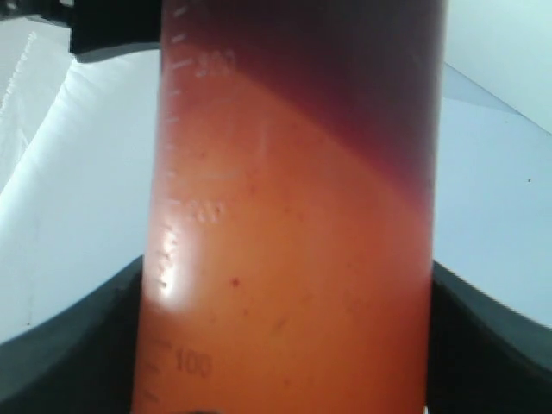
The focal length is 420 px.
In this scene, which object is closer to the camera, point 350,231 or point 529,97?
point 350,231

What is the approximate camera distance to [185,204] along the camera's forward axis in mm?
79

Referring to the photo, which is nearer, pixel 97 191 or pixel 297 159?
pixel 297 159

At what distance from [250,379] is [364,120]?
0.049 metres

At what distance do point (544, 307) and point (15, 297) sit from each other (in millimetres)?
540

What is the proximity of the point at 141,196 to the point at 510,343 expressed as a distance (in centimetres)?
37.8

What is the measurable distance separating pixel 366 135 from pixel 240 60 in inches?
1.04

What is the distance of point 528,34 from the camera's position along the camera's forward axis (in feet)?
1.261

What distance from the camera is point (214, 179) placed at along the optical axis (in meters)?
0.076

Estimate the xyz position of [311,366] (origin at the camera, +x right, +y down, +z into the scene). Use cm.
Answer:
(0.6, 3.1, 7.3)

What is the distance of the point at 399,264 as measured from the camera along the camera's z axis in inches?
3.20

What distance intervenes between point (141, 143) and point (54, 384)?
0.343 metres

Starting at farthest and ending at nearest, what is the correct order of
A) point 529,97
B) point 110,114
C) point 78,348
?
point 529,97 > point 110,114 > point 78,348

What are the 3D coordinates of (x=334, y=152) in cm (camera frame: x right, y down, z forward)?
(1.0, -0.6, 7.5)

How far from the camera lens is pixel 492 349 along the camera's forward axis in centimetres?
7.2

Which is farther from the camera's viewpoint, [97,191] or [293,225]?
[97,191]

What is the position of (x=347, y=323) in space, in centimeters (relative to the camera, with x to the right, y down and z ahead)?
(1.3, 2.4, 7.5)

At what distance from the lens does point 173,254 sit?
0.263ft

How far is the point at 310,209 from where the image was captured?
0.073m

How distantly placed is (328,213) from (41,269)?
0.384 m

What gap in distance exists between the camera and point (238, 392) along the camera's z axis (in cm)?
7.3

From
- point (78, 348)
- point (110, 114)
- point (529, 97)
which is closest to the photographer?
point (78, 348)

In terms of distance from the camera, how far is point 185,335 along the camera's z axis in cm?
7.8
